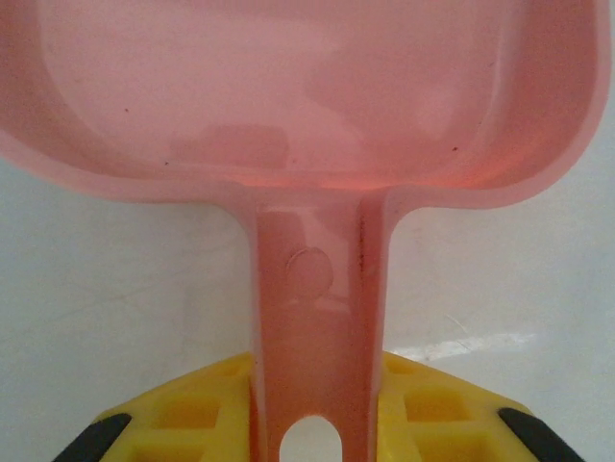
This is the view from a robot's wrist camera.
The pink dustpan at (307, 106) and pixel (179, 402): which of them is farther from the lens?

The pink dustpan at (307, 106).

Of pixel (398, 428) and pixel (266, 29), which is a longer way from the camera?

Pixel (266, 29).

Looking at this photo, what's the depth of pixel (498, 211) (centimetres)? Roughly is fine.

Roughly 11 centimetres.

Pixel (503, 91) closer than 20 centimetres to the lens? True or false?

True.

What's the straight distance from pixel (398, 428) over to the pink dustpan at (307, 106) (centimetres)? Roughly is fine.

Roughly 8 centimetres.

